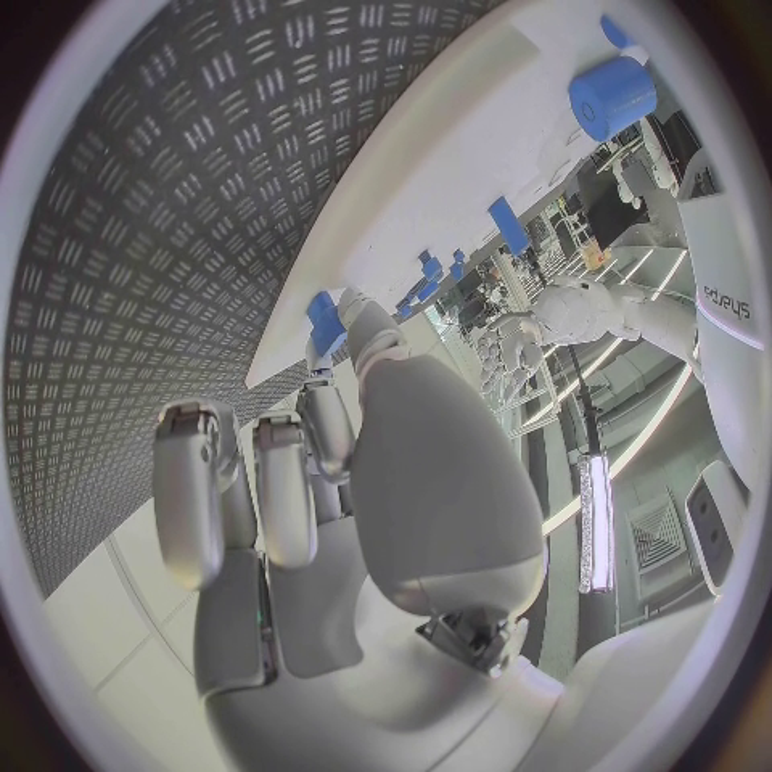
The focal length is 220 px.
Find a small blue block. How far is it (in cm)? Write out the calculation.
Pixel: (328, 333)
Endpoints: (314, 300), (334, 349)
Size in the image = √((334 − 314)² + (349 − 300)²) = 53 px
Actual size ≈ 2.6 cm
Depth = focal length × actual size / size in the image = 220 × 2.6 / 53 = 10.8 cm
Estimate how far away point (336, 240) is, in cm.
7.7
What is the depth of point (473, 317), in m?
1.974
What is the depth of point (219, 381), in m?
0.122
